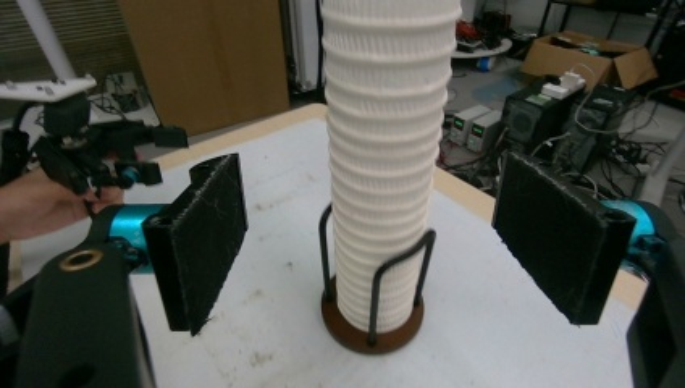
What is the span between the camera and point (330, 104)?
0.710 feet

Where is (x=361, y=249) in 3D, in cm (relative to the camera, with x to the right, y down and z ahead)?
(1.4, 4.3, 27.1)

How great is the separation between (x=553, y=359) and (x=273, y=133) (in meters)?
0.551

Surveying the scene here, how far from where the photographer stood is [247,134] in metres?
0.683

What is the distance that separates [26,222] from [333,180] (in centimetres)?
32.7

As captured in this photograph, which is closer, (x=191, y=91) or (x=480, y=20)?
(x=191, y=91)

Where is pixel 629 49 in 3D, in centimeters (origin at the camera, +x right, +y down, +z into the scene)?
(176.2, -88.4, 214.1)

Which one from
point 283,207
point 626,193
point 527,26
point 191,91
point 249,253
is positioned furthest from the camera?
point 527,26

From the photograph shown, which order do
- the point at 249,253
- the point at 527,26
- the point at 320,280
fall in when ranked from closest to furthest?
1. the point at 320,280
2. the point at 249,253
3. the point at 527,26

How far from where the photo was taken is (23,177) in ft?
1.121

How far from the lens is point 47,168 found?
0.338 metres

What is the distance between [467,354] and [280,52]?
2.007 m

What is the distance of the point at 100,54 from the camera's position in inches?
96.62

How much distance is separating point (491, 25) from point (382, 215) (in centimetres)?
321.5

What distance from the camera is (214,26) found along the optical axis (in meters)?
1.771

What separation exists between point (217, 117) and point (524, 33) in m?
2.523

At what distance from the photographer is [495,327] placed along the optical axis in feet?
1.157

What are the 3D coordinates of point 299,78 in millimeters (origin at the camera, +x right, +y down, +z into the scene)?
(-261, -700, 2140)

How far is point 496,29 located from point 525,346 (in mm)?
3115

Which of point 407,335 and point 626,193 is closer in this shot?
point 407,335

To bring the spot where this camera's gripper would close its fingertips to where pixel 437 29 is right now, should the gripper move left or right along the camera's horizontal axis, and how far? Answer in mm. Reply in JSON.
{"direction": "right", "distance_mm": 38}

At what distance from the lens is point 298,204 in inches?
20.00

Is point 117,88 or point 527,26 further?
point 527,26

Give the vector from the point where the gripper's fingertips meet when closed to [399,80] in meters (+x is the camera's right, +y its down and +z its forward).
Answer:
(0.021, -0.066, 0.072)

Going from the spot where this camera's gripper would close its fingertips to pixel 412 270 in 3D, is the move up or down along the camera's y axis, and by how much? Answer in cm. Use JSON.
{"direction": "down", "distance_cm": 6.0}

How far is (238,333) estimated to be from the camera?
1.156ft

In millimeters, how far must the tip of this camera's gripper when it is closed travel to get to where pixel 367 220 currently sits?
139
